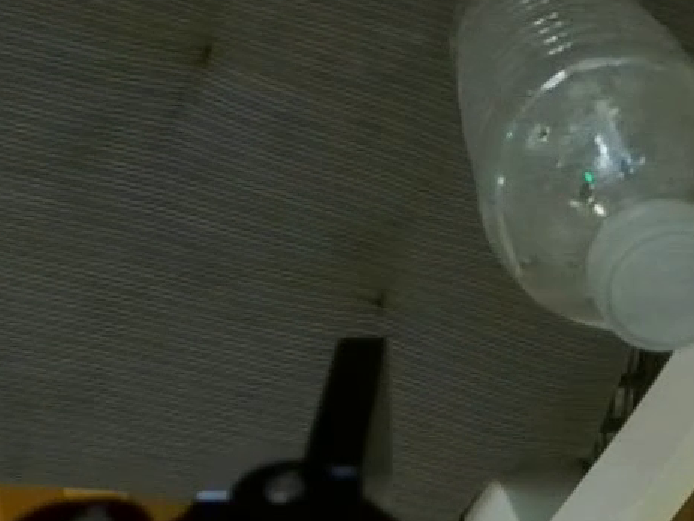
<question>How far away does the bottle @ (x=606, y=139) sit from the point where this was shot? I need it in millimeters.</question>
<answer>Around 221 millimeters.</answer>
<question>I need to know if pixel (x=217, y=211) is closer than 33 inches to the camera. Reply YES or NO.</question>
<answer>YES</answer>
